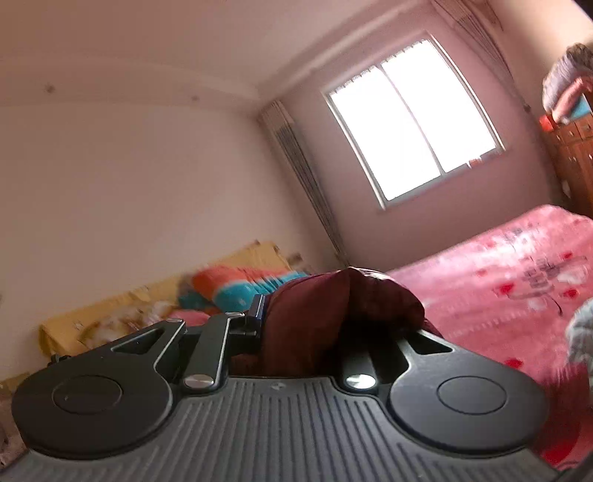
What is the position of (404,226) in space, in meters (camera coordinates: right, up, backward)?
(1.024, 0.153, -2.335)

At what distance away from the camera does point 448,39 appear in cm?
164.0

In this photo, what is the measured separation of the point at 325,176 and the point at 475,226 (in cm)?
149.9

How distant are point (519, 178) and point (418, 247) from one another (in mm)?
1122

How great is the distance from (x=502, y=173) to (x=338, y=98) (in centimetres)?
167.9

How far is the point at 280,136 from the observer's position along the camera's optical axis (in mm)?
2755

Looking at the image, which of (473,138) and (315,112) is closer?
(473,138)

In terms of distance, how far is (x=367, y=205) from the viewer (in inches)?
98.24

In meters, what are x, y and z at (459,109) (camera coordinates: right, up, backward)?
(1.445, 1.139, -1.844)

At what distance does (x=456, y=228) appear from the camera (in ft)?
6.766

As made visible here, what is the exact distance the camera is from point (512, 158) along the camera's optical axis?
1.636 meters

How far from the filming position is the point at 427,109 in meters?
2.015

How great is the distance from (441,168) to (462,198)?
1.055 feet

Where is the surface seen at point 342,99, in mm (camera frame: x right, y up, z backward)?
(510, 1409, -2427)

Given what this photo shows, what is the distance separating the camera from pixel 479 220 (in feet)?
6.328

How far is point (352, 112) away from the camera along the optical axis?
2410 millimetres

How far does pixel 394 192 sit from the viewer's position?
93.74 inches

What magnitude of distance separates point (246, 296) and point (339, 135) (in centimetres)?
202.7

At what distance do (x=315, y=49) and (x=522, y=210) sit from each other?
7.678ft

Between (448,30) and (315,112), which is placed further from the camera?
(315,112)
